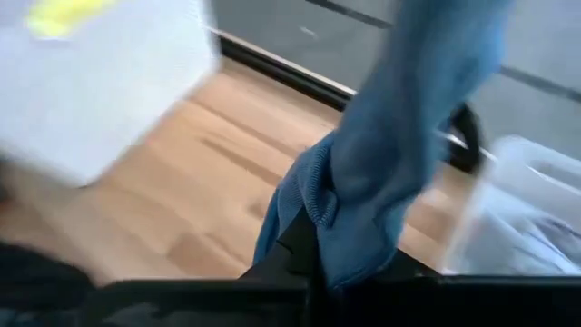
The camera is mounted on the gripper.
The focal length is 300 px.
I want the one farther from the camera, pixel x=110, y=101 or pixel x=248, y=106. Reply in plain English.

As for pixel x=110, y=101 and pixel x=248, y=106, the farther away is pixel x=248, y=106.

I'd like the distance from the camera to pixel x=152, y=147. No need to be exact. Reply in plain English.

The depth of pixel x=152, y=147 is 39 centimeters.

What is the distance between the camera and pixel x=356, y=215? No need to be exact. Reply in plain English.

Pixel x=356, y=215 has a depth from the camera of 8 centimeters.

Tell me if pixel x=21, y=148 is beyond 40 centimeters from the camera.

no

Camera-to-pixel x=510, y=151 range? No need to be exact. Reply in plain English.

In camera coordinates, pixel x=510, y=151 has a depth of 29 centimeters.

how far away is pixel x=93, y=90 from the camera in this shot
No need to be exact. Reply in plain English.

The image puts pixel x=93, y=90 at a depth of 30 centimeters.

